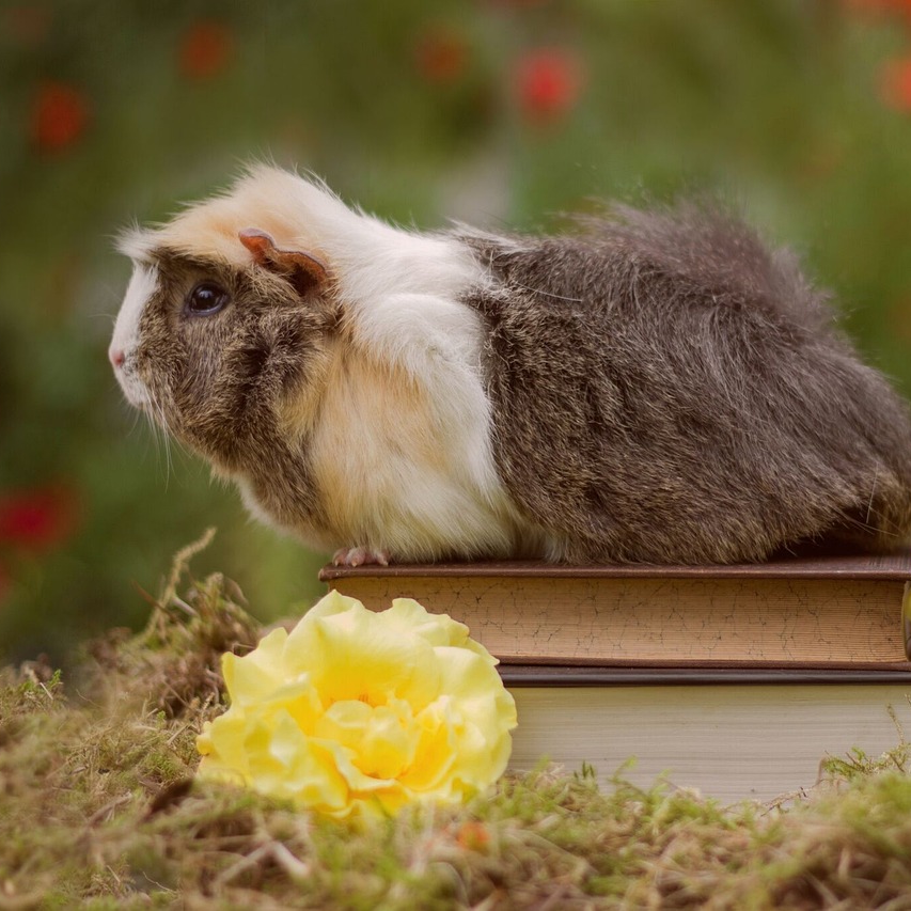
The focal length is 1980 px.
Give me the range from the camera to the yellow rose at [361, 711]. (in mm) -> 549 millimetres
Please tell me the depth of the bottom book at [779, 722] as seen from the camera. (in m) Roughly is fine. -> 0.59 metres
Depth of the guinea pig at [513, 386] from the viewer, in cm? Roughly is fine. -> 61 centimetres
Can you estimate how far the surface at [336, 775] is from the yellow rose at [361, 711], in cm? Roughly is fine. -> 2 centimetres
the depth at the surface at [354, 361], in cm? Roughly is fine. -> 61 centimetres
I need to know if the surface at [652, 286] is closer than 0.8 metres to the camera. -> Yes
